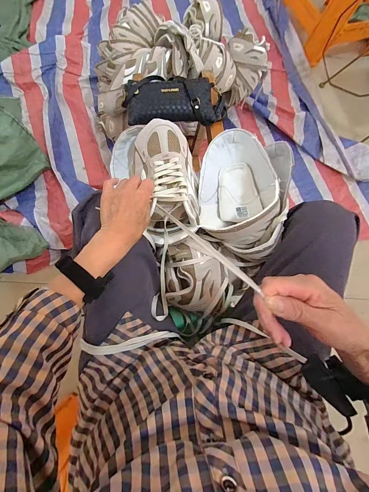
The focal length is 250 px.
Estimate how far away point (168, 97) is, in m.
0.587
